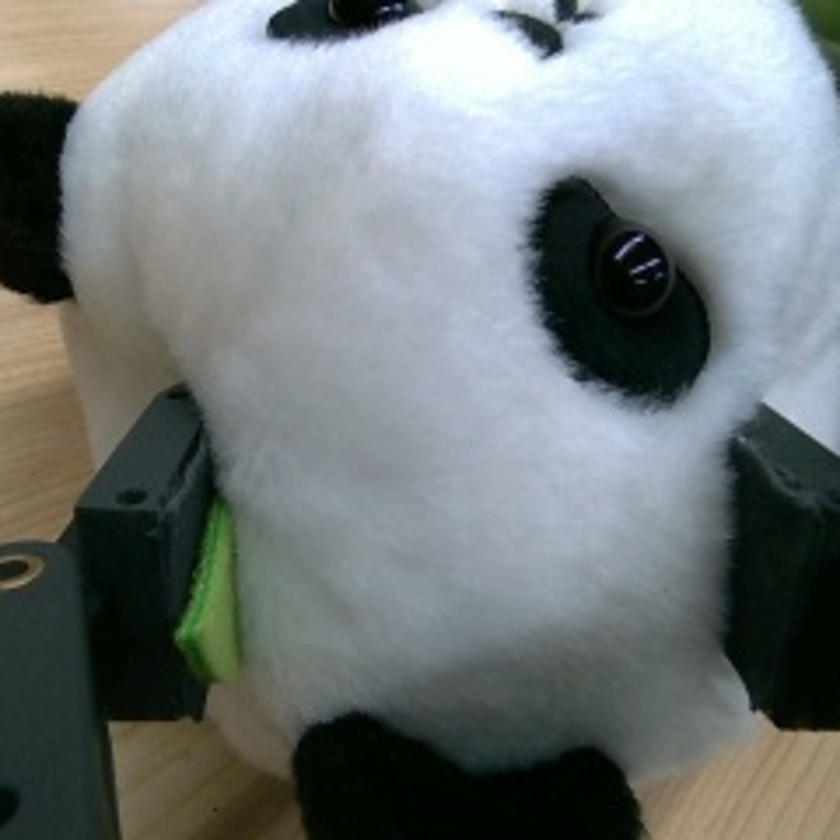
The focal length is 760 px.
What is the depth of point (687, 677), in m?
0.09
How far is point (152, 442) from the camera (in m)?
0.09
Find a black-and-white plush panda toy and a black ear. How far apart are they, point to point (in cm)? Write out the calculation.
Black-and-white plush panda toy: at (488, 236), depth ≈ 8.7 cm
Black ear: at (12, 127), depth ≈ 11.9 cm
Offset across the image ≈ 7.4 cm
Depth offset = 11.9 − 8.7 = 3.2 cm
Distance = √(offset across the image² + depth offset²) = √(7.4² + 3.2²) = 8.1 cm
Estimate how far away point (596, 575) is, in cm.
8.9
